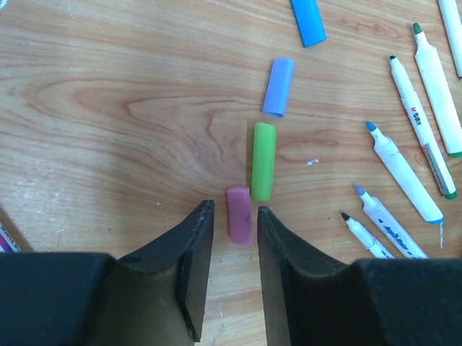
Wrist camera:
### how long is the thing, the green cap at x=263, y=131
4.1cm

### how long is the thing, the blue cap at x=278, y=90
3.1cm

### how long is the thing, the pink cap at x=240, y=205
3.2cm

